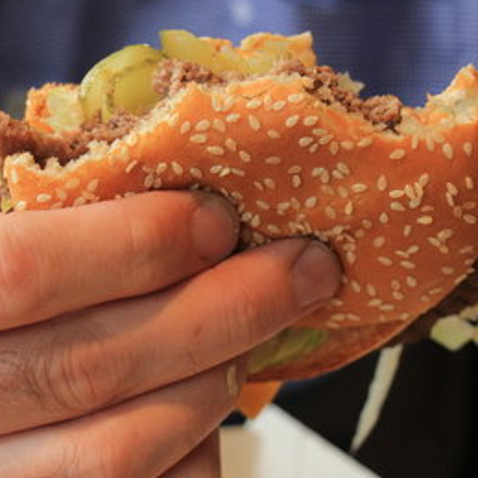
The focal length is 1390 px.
What's the range from the camera to the pickle slice at (120, 83)?
28.9 cm.
how about the hamburger, is it farther than 10 cm from the camera
Yes.
I want to know how far the hamburger at (299, 181) is from the point at (268, 126).
1.6 cm.
The point at (216, 106) — depth?
27.7 cm.
What depth would a depth sensor at the camera report for the point at (268, 126)?
27.8 cm.
Compute the depth of the point at (24, 274) in camera coordinates.
26.5 cm.
